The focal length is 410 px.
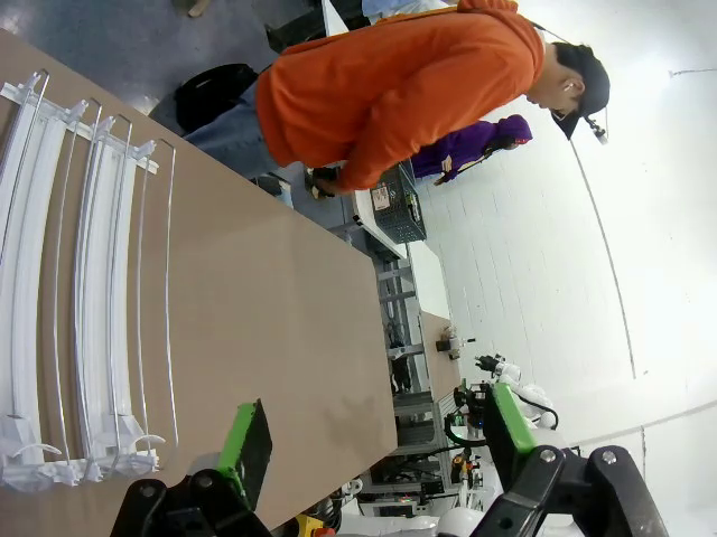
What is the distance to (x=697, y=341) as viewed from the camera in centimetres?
317.4

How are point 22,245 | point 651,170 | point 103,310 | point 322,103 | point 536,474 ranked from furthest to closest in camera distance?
point 651,170, point 322,103, point 103,310, point 22,245, point 536,474

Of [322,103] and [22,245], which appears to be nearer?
[22,245]

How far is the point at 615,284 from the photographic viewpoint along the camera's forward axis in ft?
12.590

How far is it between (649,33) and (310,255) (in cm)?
539.0

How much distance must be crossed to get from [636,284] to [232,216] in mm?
4447

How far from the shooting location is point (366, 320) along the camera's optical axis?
1.114m

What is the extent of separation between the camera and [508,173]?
4.713 metres

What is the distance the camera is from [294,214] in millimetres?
842

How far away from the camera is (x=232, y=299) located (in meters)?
0.598

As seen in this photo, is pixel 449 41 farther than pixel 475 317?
No

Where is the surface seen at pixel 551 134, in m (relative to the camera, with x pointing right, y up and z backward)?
(2.396, 1.747, -4.482)

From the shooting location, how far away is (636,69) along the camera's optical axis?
3619mm

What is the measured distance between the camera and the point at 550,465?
8.8 centimetres

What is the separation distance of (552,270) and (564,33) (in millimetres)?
3113

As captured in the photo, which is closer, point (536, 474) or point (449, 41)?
point (536, 474)

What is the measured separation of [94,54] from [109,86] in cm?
17.0

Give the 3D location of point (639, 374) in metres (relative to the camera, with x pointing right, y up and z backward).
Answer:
(2.942, -1.045, -3.488)

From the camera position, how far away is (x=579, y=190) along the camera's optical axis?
423.3 centimetres

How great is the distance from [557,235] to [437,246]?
1.462 m

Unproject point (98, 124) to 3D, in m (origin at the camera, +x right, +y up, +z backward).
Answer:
(-0.307, 0.177, -0.387)

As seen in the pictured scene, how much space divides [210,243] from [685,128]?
505.1cm

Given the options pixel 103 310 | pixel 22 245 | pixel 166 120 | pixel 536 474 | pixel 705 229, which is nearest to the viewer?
pixel 536 474
